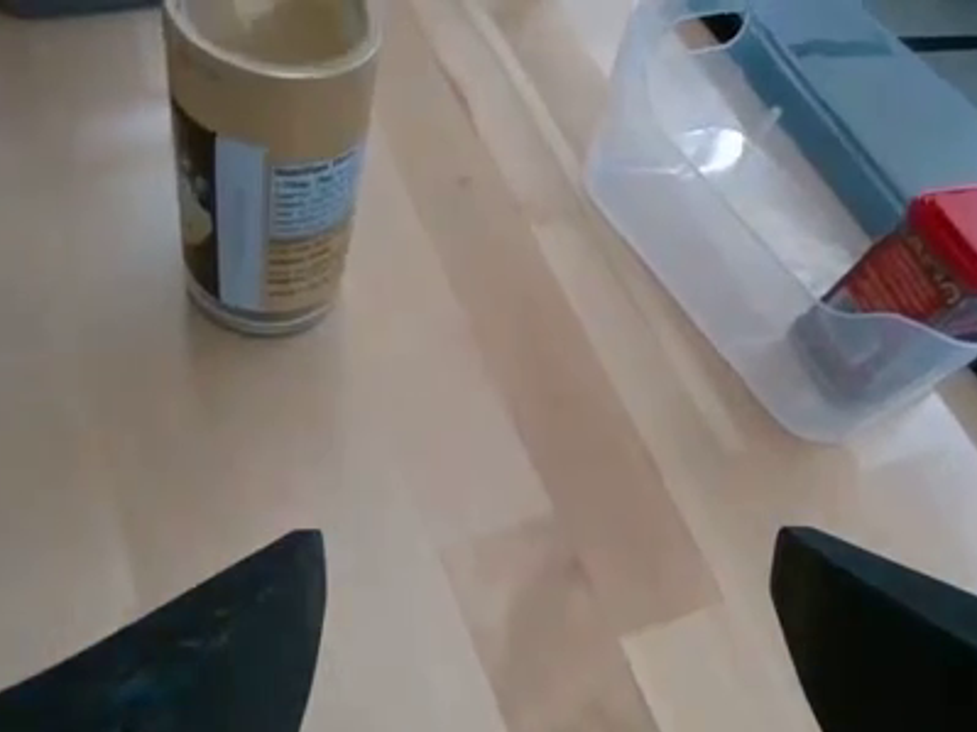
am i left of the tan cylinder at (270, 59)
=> no
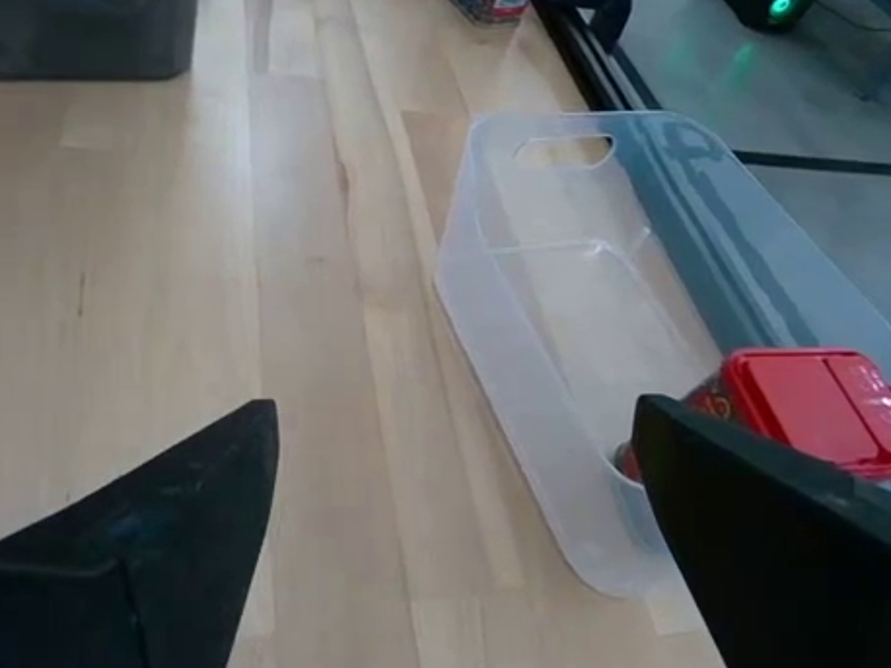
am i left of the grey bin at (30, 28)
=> no
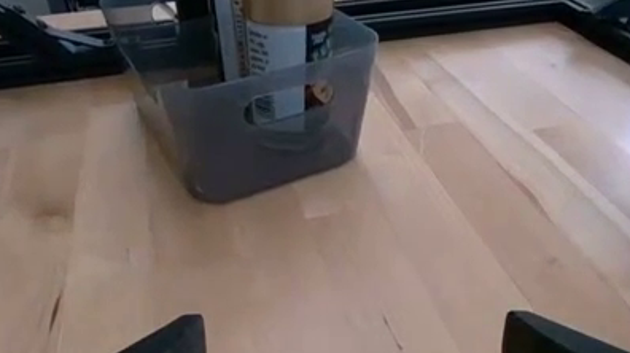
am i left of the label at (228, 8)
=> no
